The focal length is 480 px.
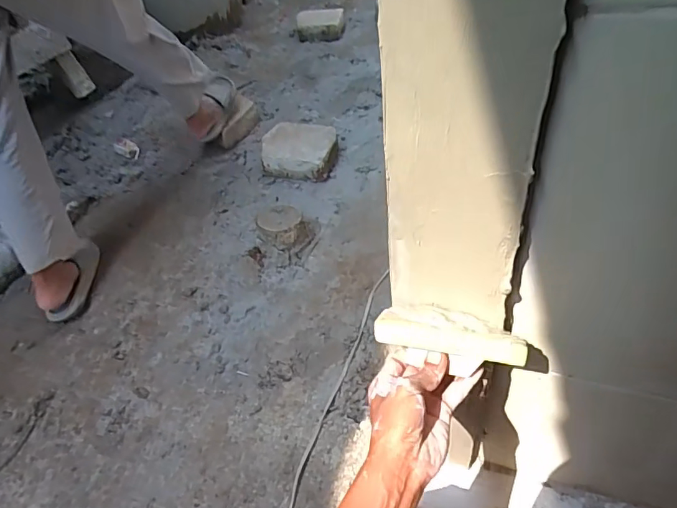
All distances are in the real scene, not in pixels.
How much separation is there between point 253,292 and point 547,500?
75.3 cm

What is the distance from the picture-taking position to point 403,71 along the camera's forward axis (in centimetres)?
33.6

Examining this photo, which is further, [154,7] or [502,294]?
[154,7]

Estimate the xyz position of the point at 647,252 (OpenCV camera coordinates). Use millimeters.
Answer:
(267, -1, 415)

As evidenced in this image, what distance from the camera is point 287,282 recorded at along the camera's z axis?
1197mm

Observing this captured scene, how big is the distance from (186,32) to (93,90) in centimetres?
55.4

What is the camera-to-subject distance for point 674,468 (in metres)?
0.613

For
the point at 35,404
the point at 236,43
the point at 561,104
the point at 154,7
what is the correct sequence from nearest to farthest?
the point at 561,104 → the point at 35,404 → the point at 154,7 → the point at 236,43

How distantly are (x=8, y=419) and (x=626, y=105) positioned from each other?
1220 mm

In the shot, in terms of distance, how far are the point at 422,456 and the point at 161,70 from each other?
1225mm

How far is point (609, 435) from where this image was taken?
0.608m

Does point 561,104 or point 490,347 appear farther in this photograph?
point 490,347

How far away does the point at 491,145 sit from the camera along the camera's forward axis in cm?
35.5

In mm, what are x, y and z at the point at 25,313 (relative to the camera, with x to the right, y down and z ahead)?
(-780, 148, 1197)

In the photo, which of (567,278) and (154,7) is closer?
(567,278)

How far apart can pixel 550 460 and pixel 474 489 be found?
0.128 metres

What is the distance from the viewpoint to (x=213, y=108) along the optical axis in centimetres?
151.3

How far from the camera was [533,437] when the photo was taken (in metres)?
0.766

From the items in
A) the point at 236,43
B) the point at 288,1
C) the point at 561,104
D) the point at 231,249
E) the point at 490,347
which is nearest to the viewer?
the point at 561,104

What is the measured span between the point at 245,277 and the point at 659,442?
91.3cm

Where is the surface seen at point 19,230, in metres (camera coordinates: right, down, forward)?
(-0.696, -0.052, 1.047)

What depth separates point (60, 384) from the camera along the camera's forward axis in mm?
1060

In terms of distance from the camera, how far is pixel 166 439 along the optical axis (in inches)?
37.74
